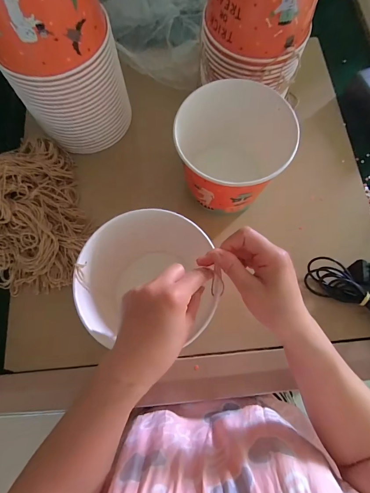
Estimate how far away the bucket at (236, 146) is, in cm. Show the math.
Edge pixels: (236, 78), (236, 212)
Real size ≈ 20.2 cm
Apparent size = 212 - 78 = 134 px
Focal length ≈ 290 px
Depth = focal length × real size / apparent size = 290 × 20.2 / 134 = 43.7 cm
